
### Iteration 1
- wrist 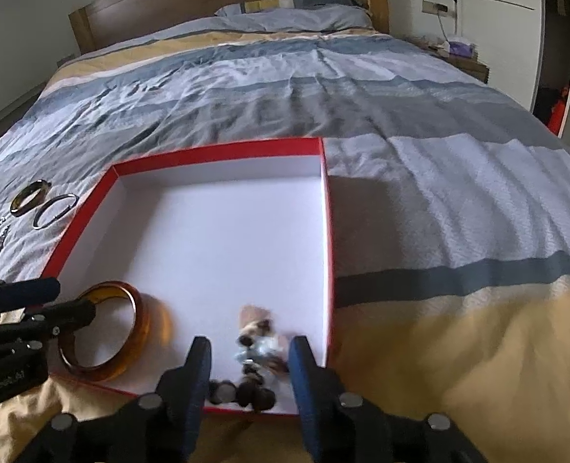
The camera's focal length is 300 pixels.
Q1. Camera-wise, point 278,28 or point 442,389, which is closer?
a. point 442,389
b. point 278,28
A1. a.


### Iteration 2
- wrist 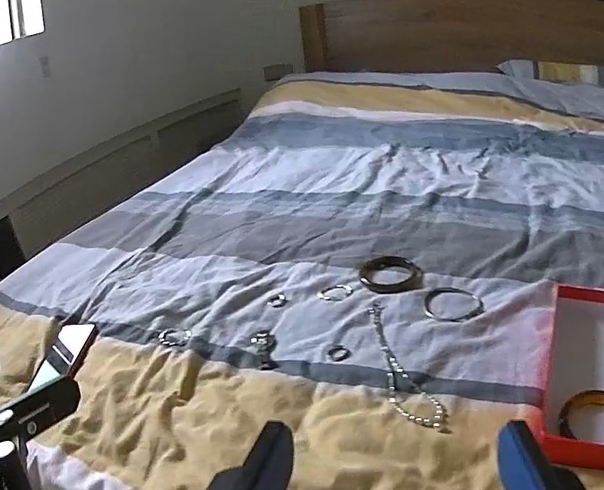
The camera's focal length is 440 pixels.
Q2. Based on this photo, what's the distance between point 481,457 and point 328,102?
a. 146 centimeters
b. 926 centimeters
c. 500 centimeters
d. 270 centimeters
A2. a.

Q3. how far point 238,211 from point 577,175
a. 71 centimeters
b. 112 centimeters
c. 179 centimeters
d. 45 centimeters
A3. a.

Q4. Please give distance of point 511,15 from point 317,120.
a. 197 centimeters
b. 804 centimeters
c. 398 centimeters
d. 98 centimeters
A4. d.

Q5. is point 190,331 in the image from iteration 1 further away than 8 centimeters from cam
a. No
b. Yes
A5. b.

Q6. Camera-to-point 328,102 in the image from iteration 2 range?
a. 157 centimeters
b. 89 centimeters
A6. a.

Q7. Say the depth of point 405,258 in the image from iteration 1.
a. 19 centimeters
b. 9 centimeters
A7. a.

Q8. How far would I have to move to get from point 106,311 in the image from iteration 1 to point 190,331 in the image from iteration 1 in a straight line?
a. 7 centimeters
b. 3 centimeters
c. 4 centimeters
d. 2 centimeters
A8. a.

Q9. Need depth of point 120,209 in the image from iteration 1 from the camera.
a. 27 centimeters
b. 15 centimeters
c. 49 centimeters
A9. a.

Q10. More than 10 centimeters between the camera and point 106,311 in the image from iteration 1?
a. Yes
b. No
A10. a.

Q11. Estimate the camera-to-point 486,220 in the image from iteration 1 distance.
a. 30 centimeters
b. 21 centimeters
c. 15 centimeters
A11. b.

